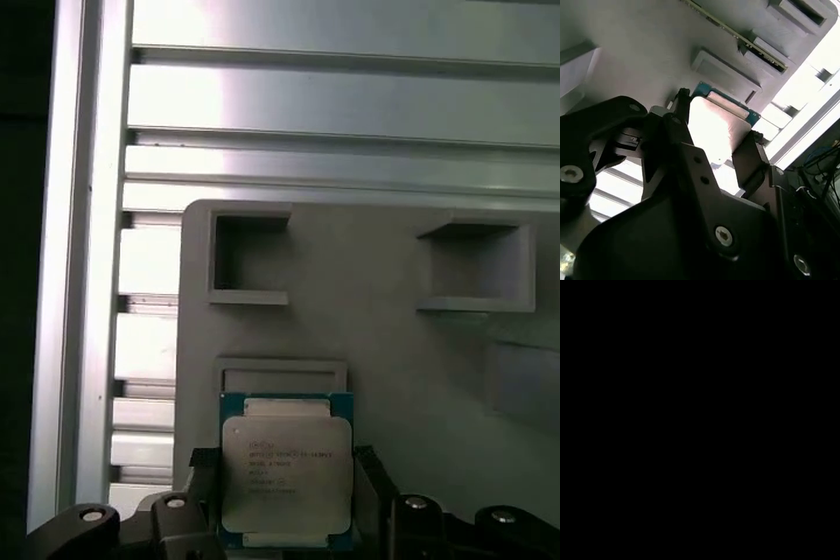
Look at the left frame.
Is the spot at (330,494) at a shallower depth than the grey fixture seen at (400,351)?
Yes.
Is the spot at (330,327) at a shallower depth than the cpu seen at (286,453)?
No.
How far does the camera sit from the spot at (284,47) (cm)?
About 22.5 cm.
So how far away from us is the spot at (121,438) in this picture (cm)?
About 21.4 cm.
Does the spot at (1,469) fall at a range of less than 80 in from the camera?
Yes.
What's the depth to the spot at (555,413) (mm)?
About 170 mm.
